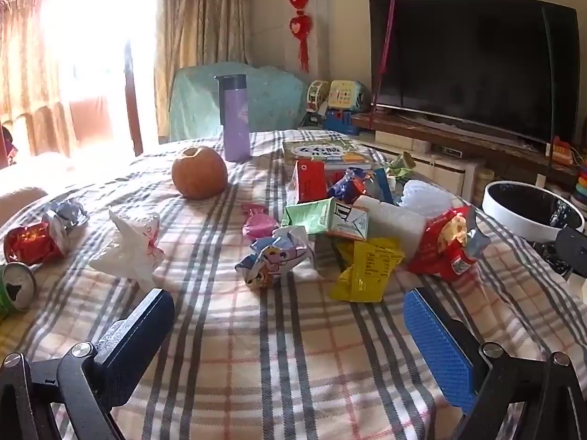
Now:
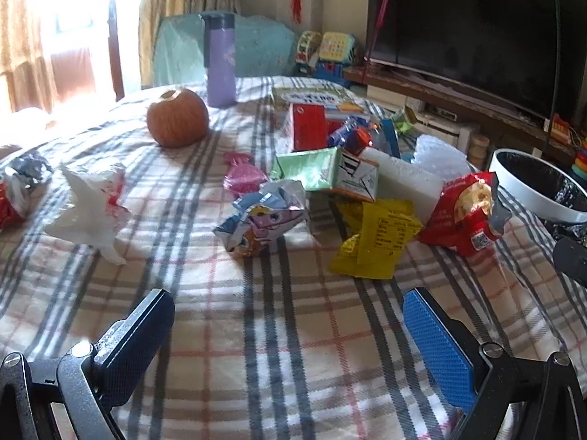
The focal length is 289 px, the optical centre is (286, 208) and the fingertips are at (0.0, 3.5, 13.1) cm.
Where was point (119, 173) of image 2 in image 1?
[156, 221]
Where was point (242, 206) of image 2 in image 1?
[258, 248]
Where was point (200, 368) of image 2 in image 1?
[224, 371]
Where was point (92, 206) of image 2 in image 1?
[136, 247]
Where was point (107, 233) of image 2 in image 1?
[147, 270]
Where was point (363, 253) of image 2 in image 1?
[356, 281]
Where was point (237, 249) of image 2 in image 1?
[254, 281]
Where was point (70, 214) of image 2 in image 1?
[116, 252]
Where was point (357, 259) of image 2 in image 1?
[351, 286]
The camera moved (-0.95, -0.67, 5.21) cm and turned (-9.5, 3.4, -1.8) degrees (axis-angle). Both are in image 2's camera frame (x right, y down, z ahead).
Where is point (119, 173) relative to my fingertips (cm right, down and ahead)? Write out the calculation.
In image 1: (156, 221)
Lens distortion: too large to triangulate
Estimated depth ≈ 20.6 cm
Right of the camera ≈ -13.6 cm
Down from the camera ≈ -2.8 cm
Offset = (right, down, depth) - fingertips = (-13.6, -2.8, 20.6) - (0.0, 3.5, 13.1) = (-13.6, -6.3, 7.5) cm
Between the fingers? no
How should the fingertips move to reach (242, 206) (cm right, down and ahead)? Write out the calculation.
In image 1: (258, 248)
Lens distortion: small
Corrected for the turn = (258, 248) rotated by (9.5, -3.4, 1.8) degrees = (240, 199)
Disparity in y = 199 - 206 = -7 px, too small to triangulate
Estimated depth ≈ 19.9 cm
Right of the camera = (x - centre x) * depth / focal length = (242 - 286) * 19.9 / 289 = -3.0 cm
Down from the camera = (y - centre y) * depth / focal length = (206 - 208) * 19.9 / 289 = -0.1 cm
Offset = (right, down, depth) - fingertips = (-3.0, -0.1, 19.9) - (0.0, 3.5, 13.1) = (-3.0, -3.6, 6.8) cm
Between the fingers? no
